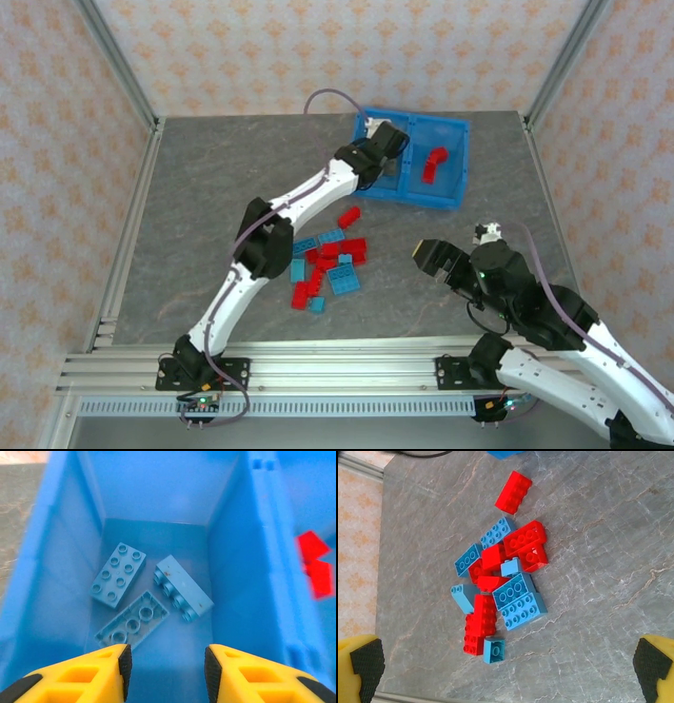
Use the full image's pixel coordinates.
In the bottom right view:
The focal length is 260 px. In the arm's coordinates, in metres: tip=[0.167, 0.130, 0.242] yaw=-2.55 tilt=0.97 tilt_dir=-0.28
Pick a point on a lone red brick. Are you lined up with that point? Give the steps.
Lone red brick: at (513, 491)
Going straight down, the gripper lands at: (661, 622)
Offset right in the image ≈ -0.177 m
Offset up in the image ≈ 0.194 m
Image right, in the arm's axes = (cos(yaw), sin(yaw)) = (cos(-2.55), sin(-2.55)) = (-0.830, -0.558)
Image up, in the arm's axes = (-sin(yaw), cos(yaw)) = (0.558, -0.830)
Move = offset right · image right + offset up · image up = -0.177 · (-0.830, -0.558) + 0.194 · (0.558, -0.830) = (0.255, -0.062) m
New position = tip + move = (0.167, 0.130) + (0.255, -0.062) = (0.422, 0.068) m
Distance to move = √(0.255² + (-0.062)²) = 0.262 m
Lined up (within 0.02 m)? 0.262 ≥ 0.02, so no
